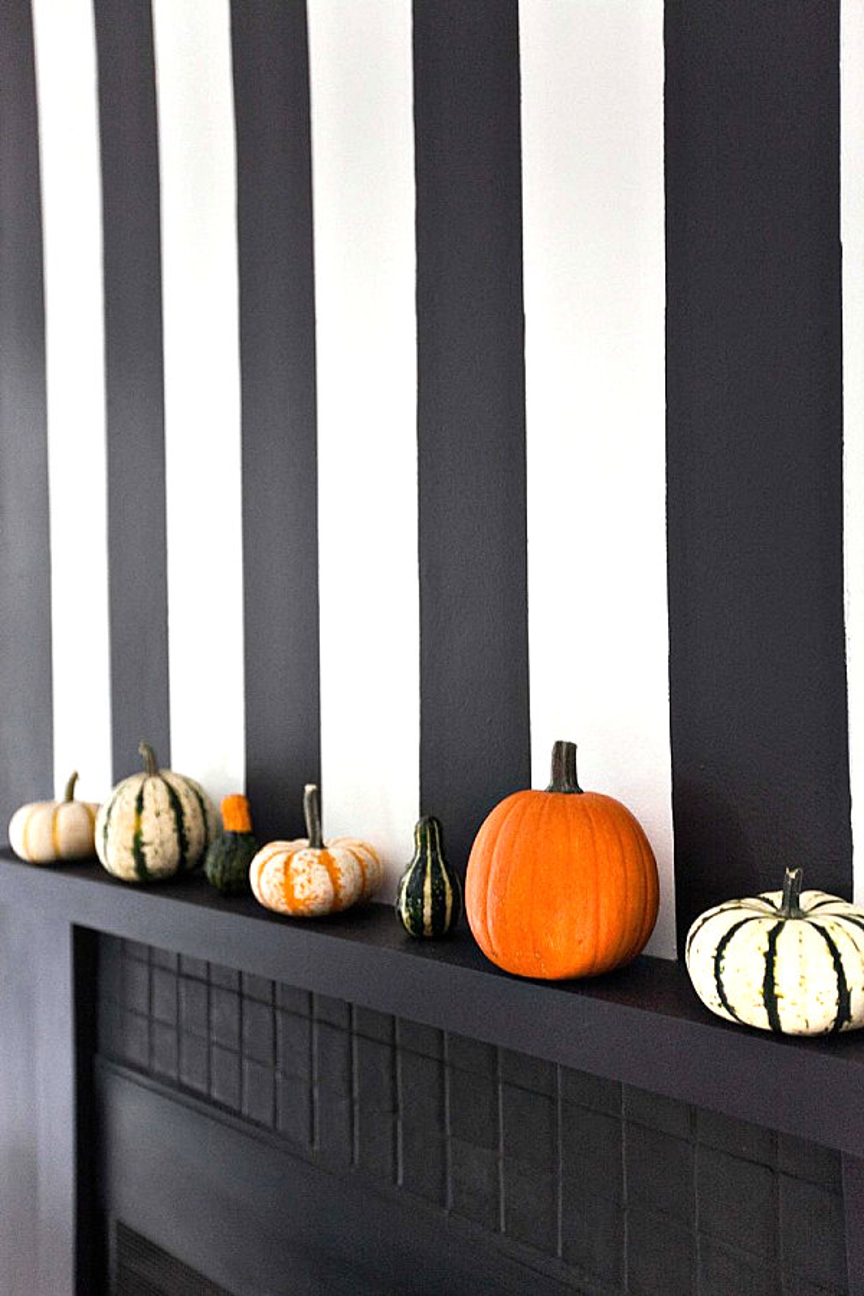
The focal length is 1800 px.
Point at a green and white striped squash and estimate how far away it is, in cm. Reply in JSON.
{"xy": [154, 824], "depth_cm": 190.6}
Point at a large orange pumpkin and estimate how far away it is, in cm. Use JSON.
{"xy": [560, 880], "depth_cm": 147.5}
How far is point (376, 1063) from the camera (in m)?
1.754
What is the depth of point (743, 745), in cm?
152.1
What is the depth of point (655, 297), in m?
1.581
